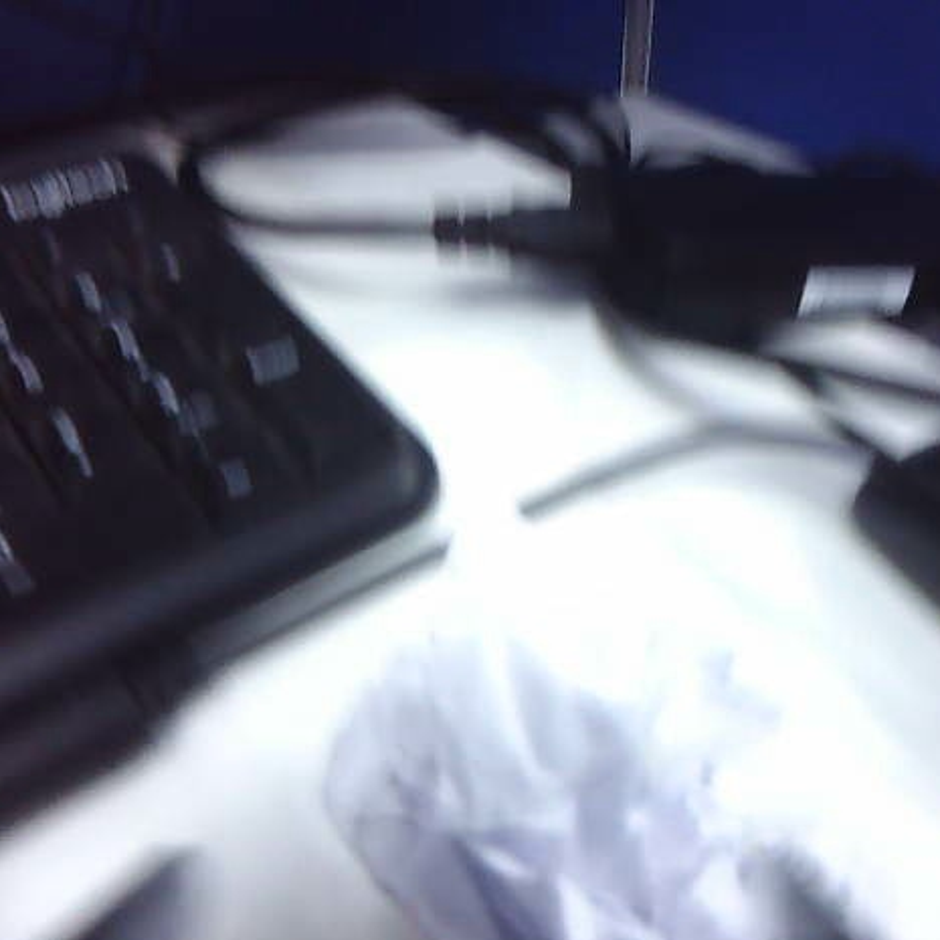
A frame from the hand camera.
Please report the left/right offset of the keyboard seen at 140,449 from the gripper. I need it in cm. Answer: 7.1 centimetres to the left
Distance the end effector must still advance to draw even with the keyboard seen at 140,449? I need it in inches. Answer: 3.5 inches
